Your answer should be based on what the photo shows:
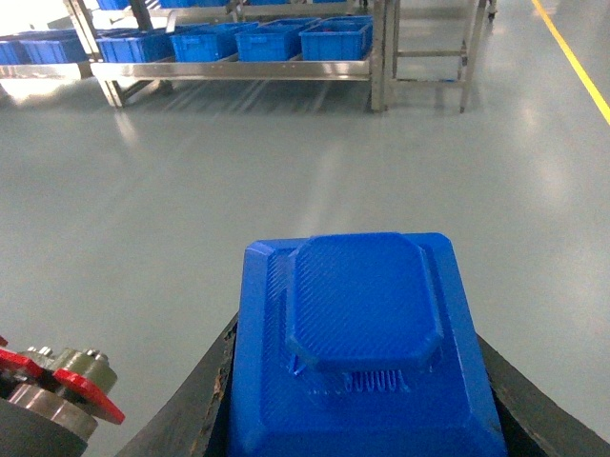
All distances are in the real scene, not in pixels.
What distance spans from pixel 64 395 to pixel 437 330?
430 millimetres

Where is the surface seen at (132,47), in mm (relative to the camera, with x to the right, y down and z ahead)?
(-1152, -1221, 2432)

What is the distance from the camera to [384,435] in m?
0.06

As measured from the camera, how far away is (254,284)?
0.249 ft

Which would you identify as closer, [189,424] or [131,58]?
[189,424]

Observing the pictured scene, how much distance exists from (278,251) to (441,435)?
0.143ft

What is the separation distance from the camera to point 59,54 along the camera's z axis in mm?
2609

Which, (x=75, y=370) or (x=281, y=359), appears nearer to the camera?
(x=281, y=359)

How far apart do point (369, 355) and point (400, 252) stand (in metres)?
0.02

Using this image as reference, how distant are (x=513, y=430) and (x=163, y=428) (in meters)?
0.06

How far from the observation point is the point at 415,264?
2.95 inches

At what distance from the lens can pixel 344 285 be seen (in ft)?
0.23

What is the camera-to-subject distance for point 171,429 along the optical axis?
61 mm

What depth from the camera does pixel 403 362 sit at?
0.06 m

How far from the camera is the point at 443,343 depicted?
68 mm

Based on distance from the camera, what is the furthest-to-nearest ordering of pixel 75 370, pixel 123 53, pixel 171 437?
1. pixel 123 53
2. pixel 75 370
3. pixel 171 437

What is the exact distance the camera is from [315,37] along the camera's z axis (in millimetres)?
2173

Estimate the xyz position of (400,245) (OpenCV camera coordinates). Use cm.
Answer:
(1.7, 0.1, 7.8)

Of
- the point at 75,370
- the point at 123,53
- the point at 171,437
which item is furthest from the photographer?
the point at 123,53

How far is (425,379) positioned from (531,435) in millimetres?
17

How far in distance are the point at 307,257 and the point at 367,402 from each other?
0.092ft

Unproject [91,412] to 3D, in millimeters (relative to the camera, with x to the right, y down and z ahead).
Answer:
(-234, 185, 403)
